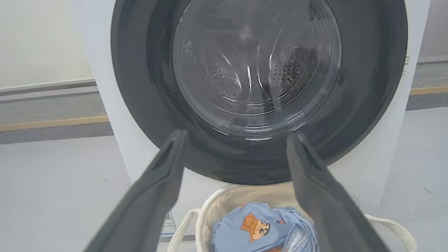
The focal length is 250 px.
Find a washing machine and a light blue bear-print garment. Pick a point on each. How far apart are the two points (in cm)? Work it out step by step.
Washing machine: at (252, 29), depth ~ 44.5 cm
Light blue bear-print garment: at (259, 229), depth ~ 44.4 cm
Offset across the image ~ 35.7 cm
Depth offset = 44.5 - 44.4 = 0.1 cm
Distance = sqrt(offset across the image**2 + depth offset**2) = sqrt(35.7**2 + 0.1**2) = 35.7 cm
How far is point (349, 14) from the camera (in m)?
0.39
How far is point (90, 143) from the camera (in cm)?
114.1
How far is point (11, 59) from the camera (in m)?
1.22
